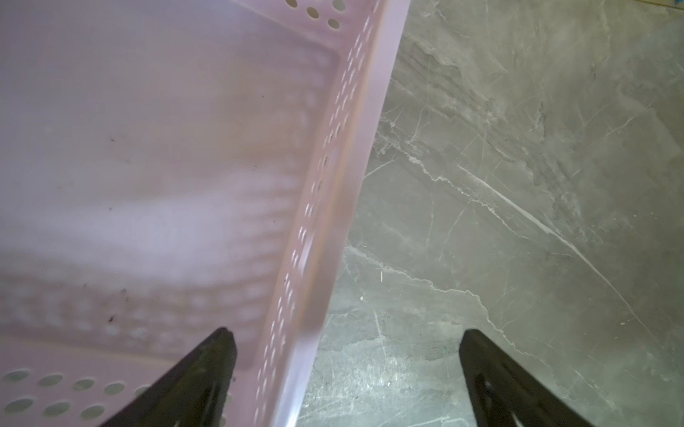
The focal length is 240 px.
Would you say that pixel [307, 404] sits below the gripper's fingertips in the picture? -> Yes.
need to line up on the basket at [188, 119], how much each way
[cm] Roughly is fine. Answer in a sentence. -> Shift it 10 cm to the left and 6 cm up.
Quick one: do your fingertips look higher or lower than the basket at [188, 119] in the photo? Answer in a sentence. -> In the photo, the fingertips appear lower than the basket at [188, 119].
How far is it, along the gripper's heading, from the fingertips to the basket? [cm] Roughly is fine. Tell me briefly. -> About 11 cm along the axis.
